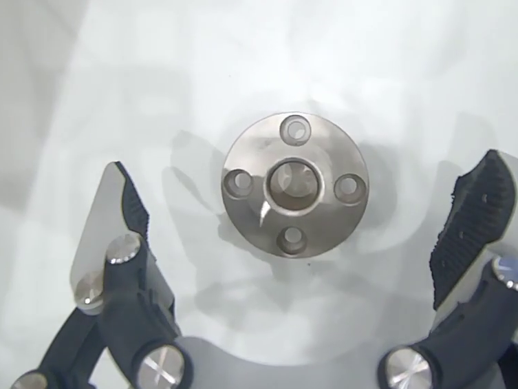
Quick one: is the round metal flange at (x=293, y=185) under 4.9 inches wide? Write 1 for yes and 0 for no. 1
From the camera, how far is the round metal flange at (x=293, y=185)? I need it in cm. 12.5
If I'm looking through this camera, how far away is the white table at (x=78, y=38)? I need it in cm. 15.3
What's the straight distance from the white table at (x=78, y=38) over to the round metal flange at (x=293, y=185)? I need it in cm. 12.4
